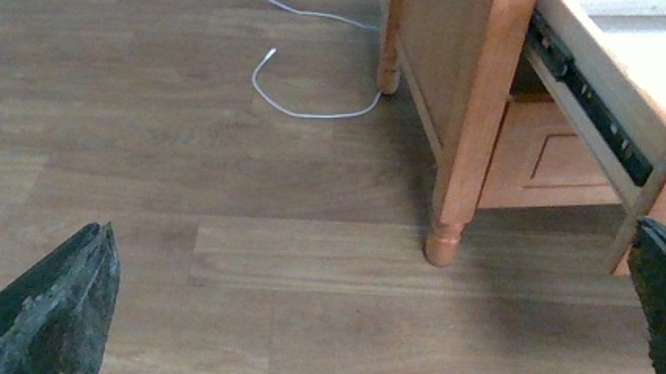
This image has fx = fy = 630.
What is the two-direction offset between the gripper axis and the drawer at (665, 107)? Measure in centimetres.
You'd move 20.6 centimetres to the right and 10.5 centimetres down.
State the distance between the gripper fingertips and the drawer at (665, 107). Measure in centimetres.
About 33.7 centimetres straight-line.
